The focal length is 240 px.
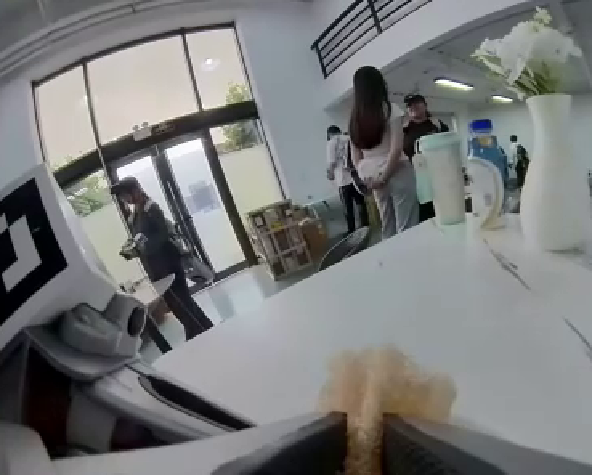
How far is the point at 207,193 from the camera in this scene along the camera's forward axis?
4194 mm

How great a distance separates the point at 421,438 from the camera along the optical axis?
57 millimetres

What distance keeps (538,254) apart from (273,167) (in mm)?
4485

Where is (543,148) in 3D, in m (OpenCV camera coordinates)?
(0.290, -0.134, 0.203)

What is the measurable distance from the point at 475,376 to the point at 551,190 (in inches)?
10.34

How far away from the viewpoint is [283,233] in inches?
126.00

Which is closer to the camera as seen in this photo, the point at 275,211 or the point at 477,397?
the point at 477,397

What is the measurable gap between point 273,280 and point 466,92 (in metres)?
5.229

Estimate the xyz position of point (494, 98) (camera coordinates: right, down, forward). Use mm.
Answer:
(3941, -3310, 3935)

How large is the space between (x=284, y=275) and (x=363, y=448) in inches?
125.56

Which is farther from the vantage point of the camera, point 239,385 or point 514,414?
point 239,385

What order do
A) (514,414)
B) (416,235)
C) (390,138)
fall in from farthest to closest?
1. (390,138)
2. (416,235)
3. (514,414)

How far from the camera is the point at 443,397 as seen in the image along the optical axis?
0.087 meters

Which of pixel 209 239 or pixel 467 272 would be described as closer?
pixel 467 272

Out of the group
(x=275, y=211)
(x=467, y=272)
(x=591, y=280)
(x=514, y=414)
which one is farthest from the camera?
(x=275, y=211)

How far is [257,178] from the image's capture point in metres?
4.399

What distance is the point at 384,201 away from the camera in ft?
5.177

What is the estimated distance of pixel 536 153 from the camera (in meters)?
0.215

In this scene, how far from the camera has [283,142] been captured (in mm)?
4228

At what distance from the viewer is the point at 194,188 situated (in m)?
4.144

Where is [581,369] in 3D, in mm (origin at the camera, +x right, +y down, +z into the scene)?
(177, 75, 68)

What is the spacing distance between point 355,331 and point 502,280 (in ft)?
0.580

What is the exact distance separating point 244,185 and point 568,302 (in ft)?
14.648
